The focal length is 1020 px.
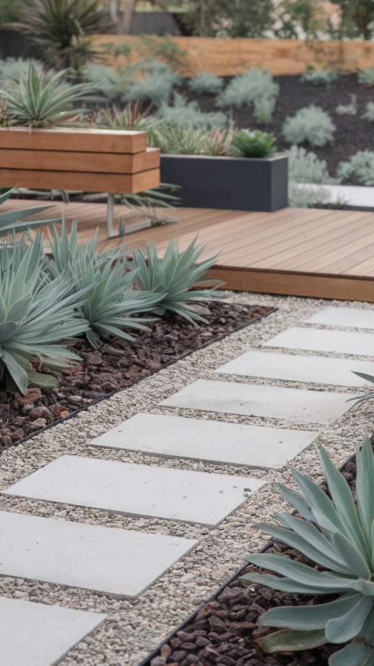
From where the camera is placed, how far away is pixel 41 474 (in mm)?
3244

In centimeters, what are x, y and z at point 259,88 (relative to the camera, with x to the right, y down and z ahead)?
(103, -346, 1431)

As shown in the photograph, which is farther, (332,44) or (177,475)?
(332,44)

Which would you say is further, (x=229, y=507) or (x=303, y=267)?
(x=303, y=267)

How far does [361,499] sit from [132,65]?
1447 cm

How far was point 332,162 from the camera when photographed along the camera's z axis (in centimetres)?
1246

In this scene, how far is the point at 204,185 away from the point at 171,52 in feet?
26.9

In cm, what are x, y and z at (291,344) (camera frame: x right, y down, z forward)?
(50, 6, 482)

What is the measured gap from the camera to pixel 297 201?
922 centimetres

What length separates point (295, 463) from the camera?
3.33 m

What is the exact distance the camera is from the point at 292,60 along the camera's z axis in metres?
14.8

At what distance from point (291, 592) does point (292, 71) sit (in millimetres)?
13266

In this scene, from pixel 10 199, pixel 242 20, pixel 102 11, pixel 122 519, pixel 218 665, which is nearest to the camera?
pixel 218 665

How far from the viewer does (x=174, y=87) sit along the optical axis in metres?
15.3

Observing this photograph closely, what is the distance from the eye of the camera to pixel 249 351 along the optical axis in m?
4.71

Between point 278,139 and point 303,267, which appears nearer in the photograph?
point 303,267

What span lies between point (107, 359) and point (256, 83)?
10.6 m

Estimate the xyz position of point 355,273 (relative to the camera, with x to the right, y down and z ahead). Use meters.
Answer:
(0.95, -0.34, 5.71)

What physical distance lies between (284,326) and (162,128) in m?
4.22

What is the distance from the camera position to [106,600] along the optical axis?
7.95 ft

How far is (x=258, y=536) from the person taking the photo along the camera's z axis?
279cm

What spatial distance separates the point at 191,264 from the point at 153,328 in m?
0.43

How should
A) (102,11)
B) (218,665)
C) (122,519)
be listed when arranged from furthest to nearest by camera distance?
(102,11)
(122,519)
(218,665)
